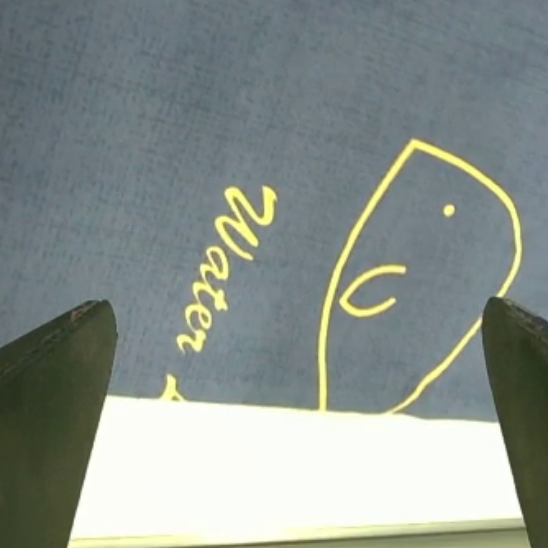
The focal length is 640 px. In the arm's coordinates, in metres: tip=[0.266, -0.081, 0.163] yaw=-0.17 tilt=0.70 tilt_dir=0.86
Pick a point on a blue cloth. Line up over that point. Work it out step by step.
Blue cloth: pixel (301, 68)
Going straight down, the gripper lands at: (169, 191)
Offset right in the picture: about 0.060 m
Offset up in the picture: about 0.051 m
Picture right, in the arm's axes = (cos(yaw), sin(yaw)) = (cos(-0.17), sin(-0.17)) = (0.986, -0.169)
Picture up, in the arm's axes = (-sin(yaw), cos(yaw)) = (0.169, 0.986)
Move = offset right * picture right + offset up * picture up = 0.060 * (0.986, -0.169) + 0.051 * (0.169, 0.986) = (0.068, 0.040) m
Goal = tip + move = (0.266, -0.081) + (0.068, 0.040) = (0.334, -0.041) m
Length of the move = sqrt(0.068^2 + 0.040^2) = 0.079 m
Already lined up (within 0.02 m)? 0.079 >= 0.02, so no
